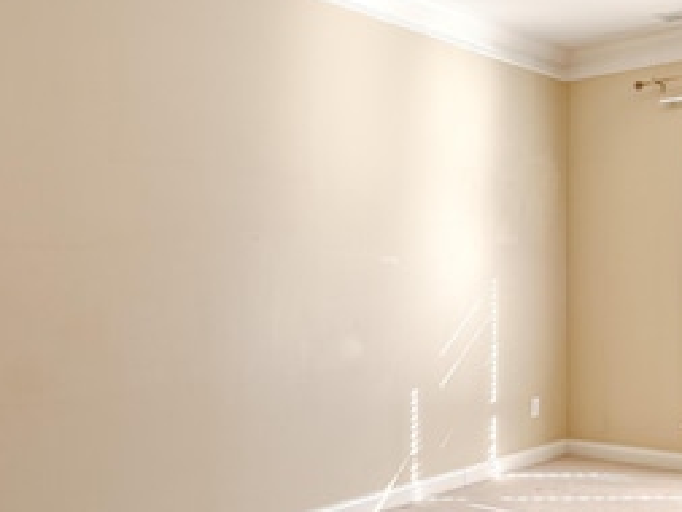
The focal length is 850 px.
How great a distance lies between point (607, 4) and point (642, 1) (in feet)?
0.65

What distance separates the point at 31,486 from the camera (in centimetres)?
333

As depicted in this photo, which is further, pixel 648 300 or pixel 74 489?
pixel 648 300

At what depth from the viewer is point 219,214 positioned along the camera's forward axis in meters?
3.87

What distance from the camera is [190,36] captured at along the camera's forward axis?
12.5ft

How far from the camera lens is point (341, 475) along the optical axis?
4.25 m

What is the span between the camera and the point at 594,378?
5.43m

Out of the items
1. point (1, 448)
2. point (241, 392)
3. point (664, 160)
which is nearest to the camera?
point (1, 448)

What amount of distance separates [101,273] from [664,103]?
343cm

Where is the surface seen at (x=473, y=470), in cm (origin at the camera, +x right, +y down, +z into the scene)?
(78, 126, 491)

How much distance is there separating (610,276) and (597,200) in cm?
52

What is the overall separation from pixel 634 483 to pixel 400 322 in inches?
66.4

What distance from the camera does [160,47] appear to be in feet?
12.2

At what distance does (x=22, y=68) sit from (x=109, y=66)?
1.05 feet

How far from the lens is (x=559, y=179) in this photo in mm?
5564

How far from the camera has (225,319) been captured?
387 cm

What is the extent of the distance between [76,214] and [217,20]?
1.05m

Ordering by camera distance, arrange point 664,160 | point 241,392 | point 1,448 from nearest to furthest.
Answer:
point 1,448
point 241,392
point 664,160

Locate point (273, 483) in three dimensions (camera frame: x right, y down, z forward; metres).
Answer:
(-0.28, 1.03, 4.00)

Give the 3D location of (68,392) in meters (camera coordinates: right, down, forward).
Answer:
(-0.96, 0.50, 3.43)

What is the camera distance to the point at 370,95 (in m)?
4.45

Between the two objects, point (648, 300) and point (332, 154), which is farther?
point (648, 300)

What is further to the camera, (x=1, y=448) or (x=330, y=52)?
(x=330, y=52)
